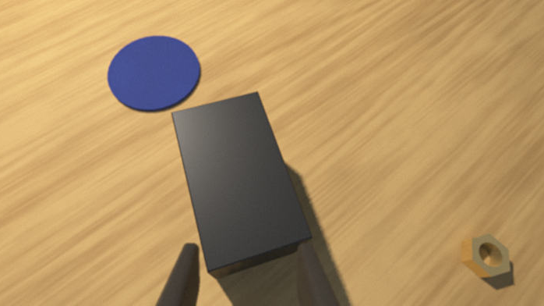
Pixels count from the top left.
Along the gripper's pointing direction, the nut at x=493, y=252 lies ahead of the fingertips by 13 cm.
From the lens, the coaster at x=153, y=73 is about 31 cm away.
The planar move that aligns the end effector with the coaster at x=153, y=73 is 9 cm left and 4 cm up.
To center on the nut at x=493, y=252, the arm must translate right.
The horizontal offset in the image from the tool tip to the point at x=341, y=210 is 7 cm right.
